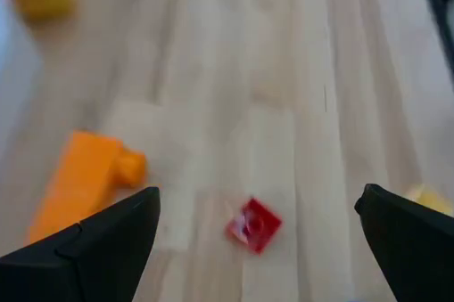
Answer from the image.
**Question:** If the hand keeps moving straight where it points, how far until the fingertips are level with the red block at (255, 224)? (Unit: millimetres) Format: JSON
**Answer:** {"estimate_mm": 92}

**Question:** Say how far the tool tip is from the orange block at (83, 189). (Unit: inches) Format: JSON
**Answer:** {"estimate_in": 5.9}

